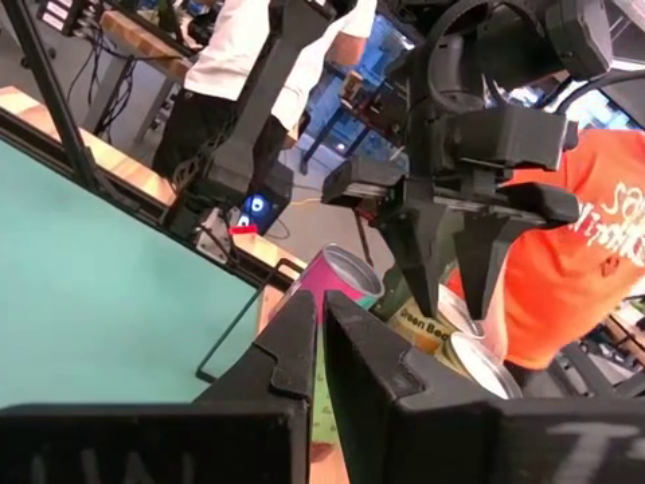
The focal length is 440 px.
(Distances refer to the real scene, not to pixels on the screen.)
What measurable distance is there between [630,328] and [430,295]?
12.425ft

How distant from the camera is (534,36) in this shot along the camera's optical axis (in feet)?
0.928

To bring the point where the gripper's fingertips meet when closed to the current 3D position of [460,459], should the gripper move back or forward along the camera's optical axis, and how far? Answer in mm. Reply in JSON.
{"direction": "back", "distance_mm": 68}

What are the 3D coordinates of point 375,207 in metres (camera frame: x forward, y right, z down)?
(0.321, 0.037, -0.025)

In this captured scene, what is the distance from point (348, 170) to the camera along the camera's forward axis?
0.910ft

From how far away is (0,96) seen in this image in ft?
2.114

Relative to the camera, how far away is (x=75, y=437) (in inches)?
1.38

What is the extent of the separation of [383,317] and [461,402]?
1.682 ft

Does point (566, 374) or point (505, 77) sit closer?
point (505, 77)

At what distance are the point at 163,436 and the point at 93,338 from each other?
45.9cm

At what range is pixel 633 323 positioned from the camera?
135.53 inches

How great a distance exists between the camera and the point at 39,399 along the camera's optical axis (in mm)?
350

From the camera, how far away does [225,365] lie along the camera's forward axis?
51.8cm

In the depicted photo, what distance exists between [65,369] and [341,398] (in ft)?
1.292

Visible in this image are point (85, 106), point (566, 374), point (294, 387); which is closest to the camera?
point (294, 387)

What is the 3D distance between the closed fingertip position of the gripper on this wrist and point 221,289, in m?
0.540

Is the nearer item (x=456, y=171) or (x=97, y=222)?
(x=456, y=171)

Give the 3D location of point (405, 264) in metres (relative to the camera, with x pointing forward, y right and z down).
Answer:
(0.314, 0.057, 0.015)

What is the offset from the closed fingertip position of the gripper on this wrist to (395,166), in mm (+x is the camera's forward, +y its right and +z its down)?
(182, 46, -68)

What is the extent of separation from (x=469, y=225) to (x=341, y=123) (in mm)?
3917

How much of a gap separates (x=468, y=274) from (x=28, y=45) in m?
0.574

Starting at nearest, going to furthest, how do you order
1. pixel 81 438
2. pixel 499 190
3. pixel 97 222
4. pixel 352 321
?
1. pixel 81 438
2. pixel 352 321
3. pixel 499 190
4. pixel 97 222

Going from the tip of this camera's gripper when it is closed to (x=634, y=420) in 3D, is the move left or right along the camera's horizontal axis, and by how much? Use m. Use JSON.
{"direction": "right", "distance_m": 0.025}

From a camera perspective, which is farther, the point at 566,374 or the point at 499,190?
the point at 566,374

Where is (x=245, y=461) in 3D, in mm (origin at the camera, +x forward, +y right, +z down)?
(37, -7, 19)

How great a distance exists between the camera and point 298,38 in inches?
21.77

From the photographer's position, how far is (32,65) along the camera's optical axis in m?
0.521
